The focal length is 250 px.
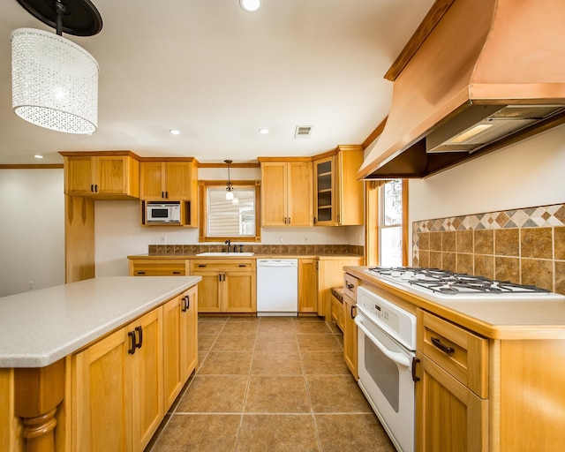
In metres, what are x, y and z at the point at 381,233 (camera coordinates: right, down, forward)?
(1.28, 0.10, 3.16)

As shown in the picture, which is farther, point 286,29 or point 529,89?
point 286,29

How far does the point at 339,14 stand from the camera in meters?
1.31

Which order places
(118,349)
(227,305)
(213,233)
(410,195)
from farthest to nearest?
(213,233), (227,305), (410,195), (118,349)

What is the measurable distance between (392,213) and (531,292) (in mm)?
1883

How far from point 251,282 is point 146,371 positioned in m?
2.33

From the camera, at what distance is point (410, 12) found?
4.25 ft

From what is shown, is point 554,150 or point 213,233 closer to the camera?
point 554,150

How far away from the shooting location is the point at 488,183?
1417 millimetres

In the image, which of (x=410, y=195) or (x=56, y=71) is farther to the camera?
(x=410, y=195)

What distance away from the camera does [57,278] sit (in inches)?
171

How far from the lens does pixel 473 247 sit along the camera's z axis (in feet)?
4.96

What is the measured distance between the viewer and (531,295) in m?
1.02

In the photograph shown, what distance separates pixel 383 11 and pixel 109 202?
15.2 feet

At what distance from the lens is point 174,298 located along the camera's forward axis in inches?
64.1

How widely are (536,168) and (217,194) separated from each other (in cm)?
393

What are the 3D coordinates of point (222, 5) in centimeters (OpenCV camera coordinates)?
(-30, -113, 126)

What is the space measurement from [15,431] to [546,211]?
2117 millimetres

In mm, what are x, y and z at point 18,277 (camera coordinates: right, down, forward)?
(-4587, 896, 4262)

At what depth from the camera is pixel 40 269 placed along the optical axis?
4.30 m

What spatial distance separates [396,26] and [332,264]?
2.66 meters

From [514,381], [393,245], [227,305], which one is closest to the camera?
[514,381]

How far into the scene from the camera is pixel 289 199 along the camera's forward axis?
3.83m
